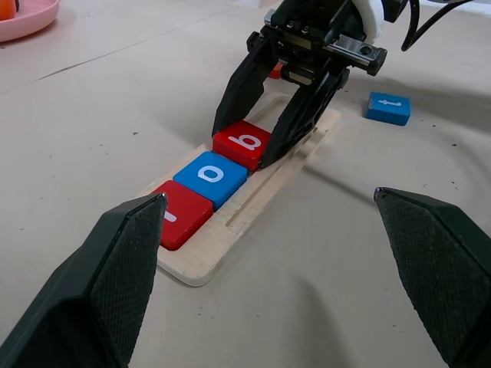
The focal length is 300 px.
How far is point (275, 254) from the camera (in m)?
0.148
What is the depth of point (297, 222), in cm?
16.4
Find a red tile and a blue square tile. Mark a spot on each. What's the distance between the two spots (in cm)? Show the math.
Red tile: pixel (241, 142), depth: about 18.8 cm
Blue square tile: pixel (212, 175), depth: about 17.4 cm
Difference in the image plane: about 2.7 cm
Depth difference = 18.8 - 17.4 = 1.4 cm
Total distance = sqrt(difference in the image plane^2 + depth difference^2) = sqrt(2.7^2 + 1.4^2) = 3.0 cm
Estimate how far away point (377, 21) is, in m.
0.186
